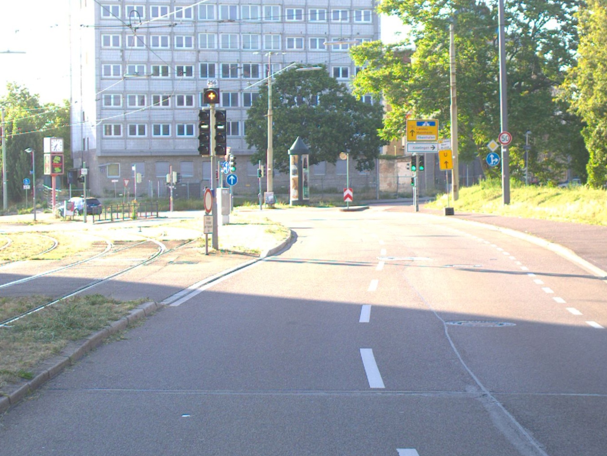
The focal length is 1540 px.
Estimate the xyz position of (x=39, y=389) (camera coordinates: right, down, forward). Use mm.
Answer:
(-2081, 1268, 12120)

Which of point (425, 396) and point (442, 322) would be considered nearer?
point (425, 396)

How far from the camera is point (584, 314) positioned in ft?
70.4

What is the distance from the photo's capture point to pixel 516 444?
1031 centimetres

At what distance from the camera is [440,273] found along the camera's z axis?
30676mm

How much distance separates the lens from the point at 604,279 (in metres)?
28.6

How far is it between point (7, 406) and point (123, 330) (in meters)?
5.78

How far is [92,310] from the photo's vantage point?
19.8 metres

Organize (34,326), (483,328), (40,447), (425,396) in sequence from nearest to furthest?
(40,447), (425,396), (34,326), (483,328)

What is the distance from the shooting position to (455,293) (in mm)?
25026

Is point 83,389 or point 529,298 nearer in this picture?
point 83,389

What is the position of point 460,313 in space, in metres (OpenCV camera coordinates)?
(2.14, 1.16, 21.07)

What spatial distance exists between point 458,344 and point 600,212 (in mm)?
39460

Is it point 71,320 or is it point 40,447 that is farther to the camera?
point 71,320

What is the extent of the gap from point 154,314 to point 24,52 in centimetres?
5008

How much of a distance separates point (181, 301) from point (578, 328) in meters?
6.42

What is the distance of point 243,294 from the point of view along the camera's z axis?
24598 millimetres

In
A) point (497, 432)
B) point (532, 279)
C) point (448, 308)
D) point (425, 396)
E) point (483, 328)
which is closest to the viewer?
point (497, 432)

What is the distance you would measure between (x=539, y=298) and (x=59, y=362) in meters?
12.0

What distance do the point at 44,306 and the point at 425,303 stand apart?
5718 mm

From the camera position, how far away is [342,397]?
12.6m

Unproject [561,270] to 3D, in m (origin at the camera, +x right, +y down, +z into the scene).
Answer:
(5.29, 0.86, 31.73)

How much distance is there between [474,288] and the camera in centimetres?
2621
